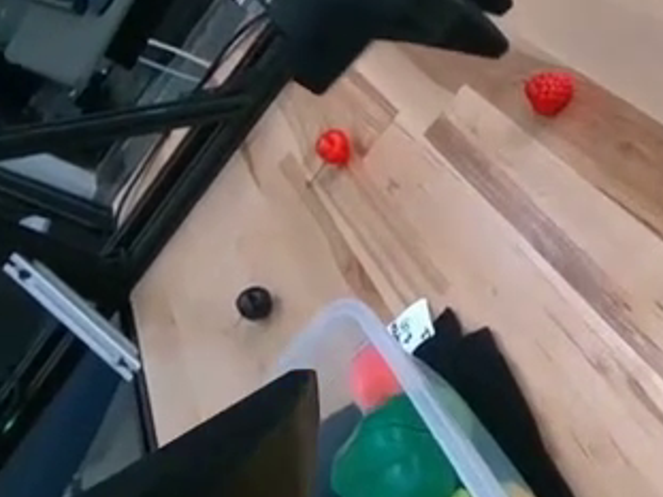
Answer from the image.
- What's the camera's distance to pixel (x=54, y=141)? Use centimetres.
- 60.6 cm
- Let me know the depth of pixel (x=446, y=148). Use centimetres.
- 43.1 cm
- Say the depth of pixel (x=591, y=158). Use centimetres.
- 34.0 cm
- What's the range from the camera to pixel (x=280, y=99)? Use centimetres.
- 63.6 cm
- Give me the range from the camera to pixel (x=661, y=156). Use centimetres.
- 30.8 cm
- Where along the depth axis is pixel (x=235, y=161), counting from the camera? Use centimetres.
- 65.0 cm
- Camera distance of pixel (x=344, y=466)? Use centimetres.
- 27.3 cm
- how far is it pixel (x=344, y=466) to pixel (x=446, y=148)
Use centimetres.
- 22.7 cm
